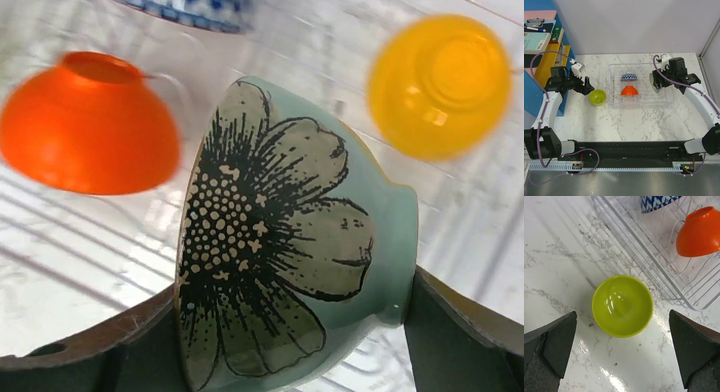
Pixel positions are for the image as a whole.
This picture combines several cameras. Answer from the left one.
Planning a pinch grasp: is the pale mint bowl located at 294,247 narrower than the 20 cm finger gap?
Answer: yes
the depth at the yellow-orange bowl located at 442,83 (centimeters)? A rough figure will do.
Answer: It's roughly 26 cm from the lens.
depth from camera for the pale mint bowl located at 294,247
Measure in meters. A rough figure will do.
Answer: Depth: 0.11 m.
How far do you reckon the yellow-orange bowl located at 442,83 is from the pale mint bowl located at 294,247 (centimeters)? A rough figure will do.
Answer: Straight line: 21 cm.
